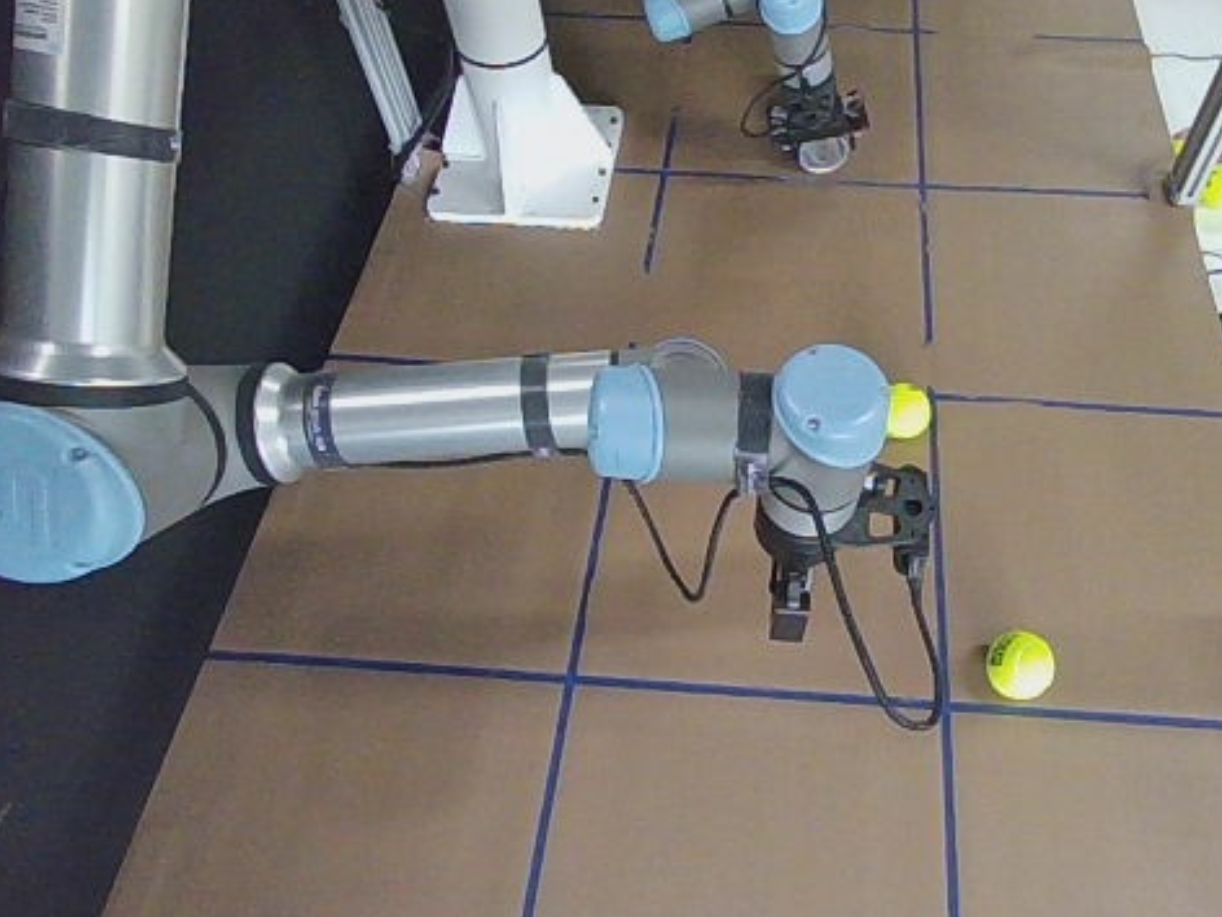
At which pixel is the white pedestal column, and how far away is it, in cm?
(516, 148), 136.8 cm
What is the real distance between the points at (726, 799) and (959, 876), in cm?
23.4
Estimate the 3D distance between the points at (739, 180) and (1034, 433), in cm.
59.8
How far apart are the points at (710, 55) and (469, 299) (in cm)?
64.2
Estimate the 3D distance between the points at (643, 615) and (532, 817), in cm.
23.3
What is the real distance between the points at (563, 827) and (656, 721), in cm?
13.4
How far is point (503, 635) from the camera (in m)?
1.05
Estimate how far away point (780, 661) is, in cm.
103.1
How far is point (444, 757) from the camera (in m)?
0.98
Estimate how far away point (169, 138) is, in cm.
58.2
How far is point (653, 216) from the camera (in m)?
1.42
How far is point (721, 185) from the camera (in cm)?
146.1
